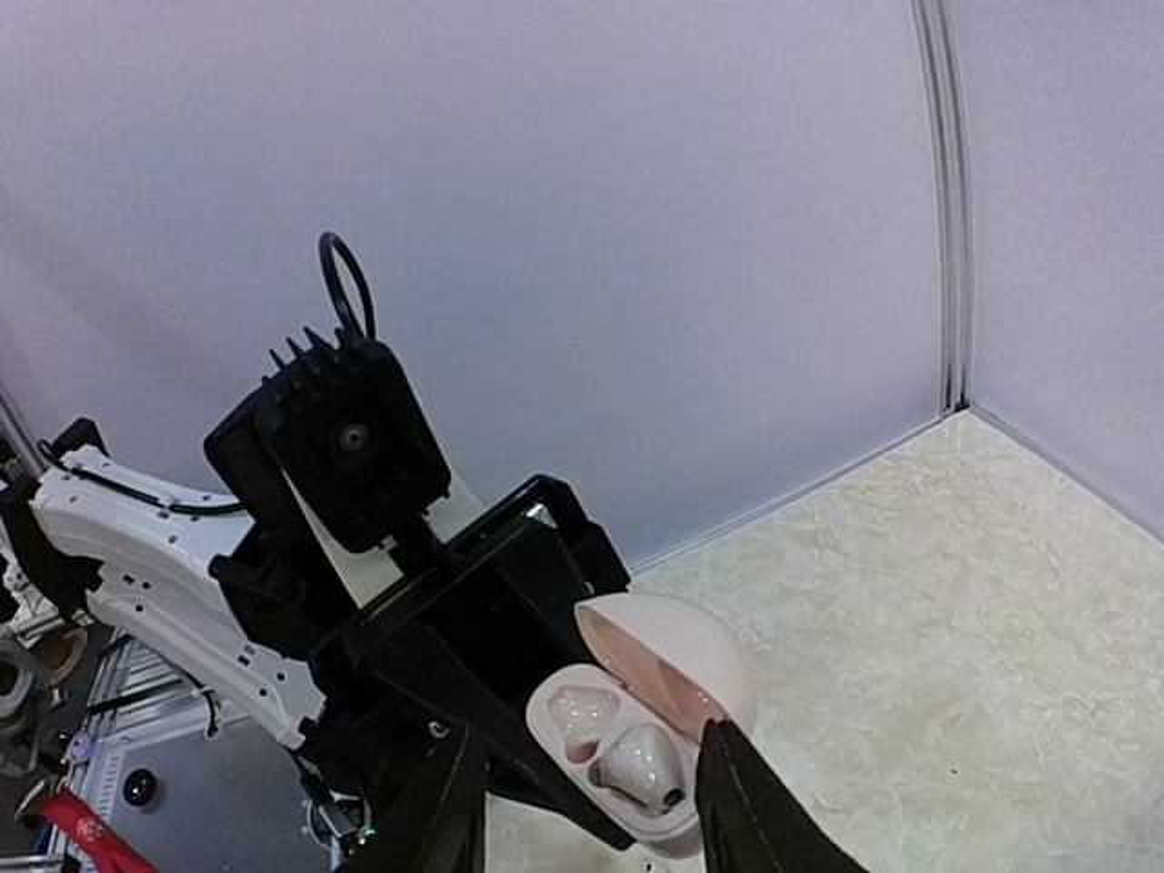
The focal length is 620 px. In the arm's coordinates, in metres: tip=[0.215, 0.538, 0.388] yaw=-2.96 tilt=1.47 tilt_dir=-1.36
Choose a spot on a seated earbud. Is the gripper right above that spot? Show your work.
Seated earbud: at (637, 768)
Spot straight below the gripper: (610, 783)
Error right in the picture ≈ 0.005 m
Error up in the picture ≈ 0.001 m
Picture right, in the arm's axes = (cos(yaw), sin(yaw)) = (cos(-2.96), sin(-2.96)) = (-0.984, -0.181)
Picture up, in the arm's axes = (-sin(yaw), cos(yaw)) = (0.181, -0.984)
Move = error right × picture right + error up × picture up = 0.005 × (-0.984, -0.181) + 0.001 × (0.181, -0.984) = (-0.005, -0.002) m
Target = tip + move = (0.215, 0.538) + (-0.005, -0.002) = (0.210, 0.536) m
Length of the move = √((-0.005)² + (-0.002)²) = 0.005 m
Lined up (within 0.02 m)? 0.005 < 0.02, so yes
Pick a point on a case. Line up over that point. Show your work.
Case: at (628, 726)
Spot straight below the gripper: (610, 783)
Error right in the picture ≈ 0.004 m
Error up in the picture ≈ 0.011 m
Picture right, in the arm's axes = (cos(yaw), sin(yaw)) = (cos(-2.96), sin(-2.96)) = (-0.984, -0.181)
Picture up, in the arm's axes = (-sin(yaw), cos(yaw)) = (0.181, -0.984)
Move = error right × picture right + error up × picture up = 0.004 × (-0.984, -0.181) + 0.011 × (0.181, -0.984) = (-0.002, -0.012) m
Target = tip + move = (0.215, 0.538) + (-0.002, -0.012) = (0.213, 0.526) m
Length of the move = √((-0.002)² + (-0.012)²) = 0.012 m
Lined up already (within 0.02 m)? 0.012 < 0.02, so yes
